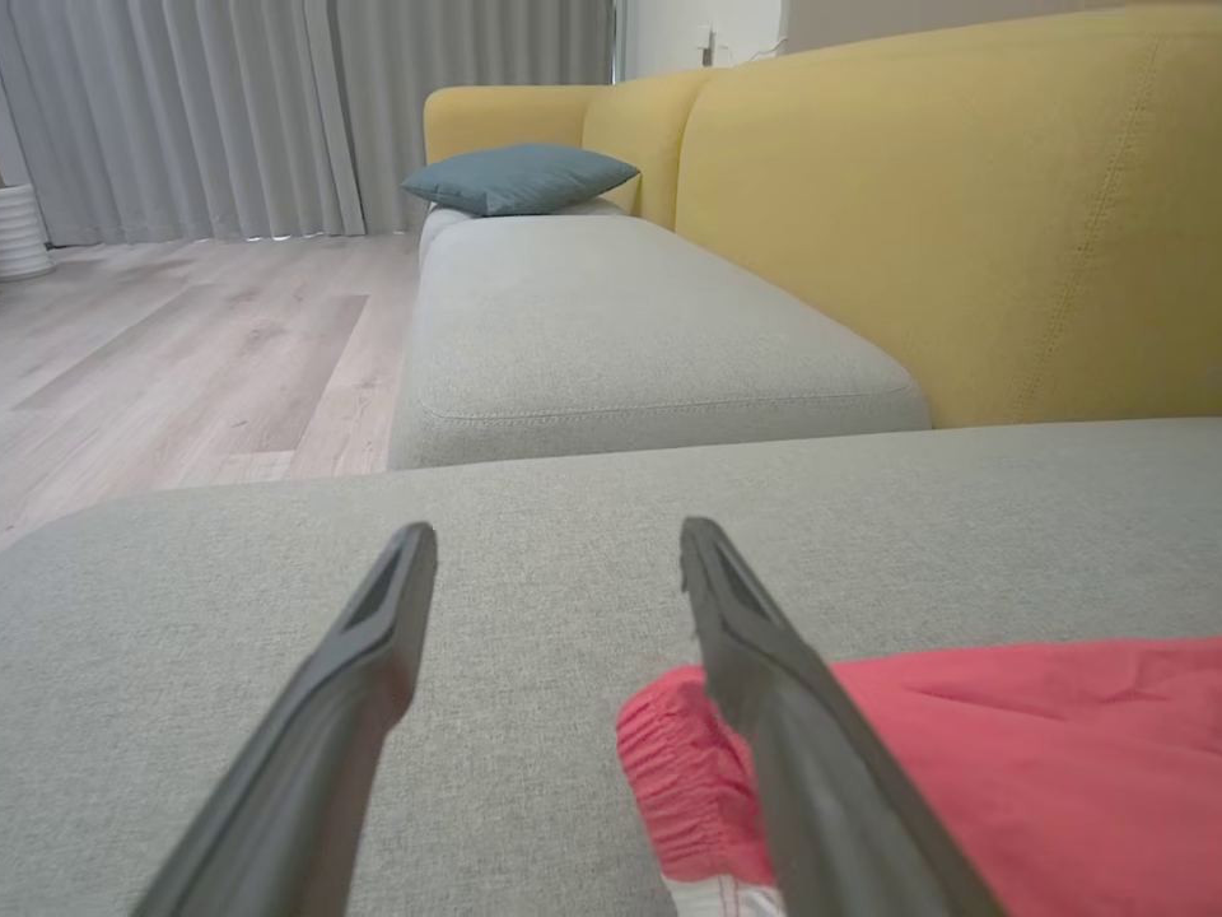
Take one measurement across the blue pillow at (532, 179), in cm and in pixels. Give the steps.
Physical size: about 64.2 cm
Edges: (402, 183), (633, 176)
Size in the image = sqrt((633 - 402)^2 + (183 - 176)^2) = 231 px
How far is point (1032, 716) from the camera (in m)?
0.191
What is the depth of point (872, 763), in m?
0.064
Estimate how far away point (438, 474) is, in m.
0.415
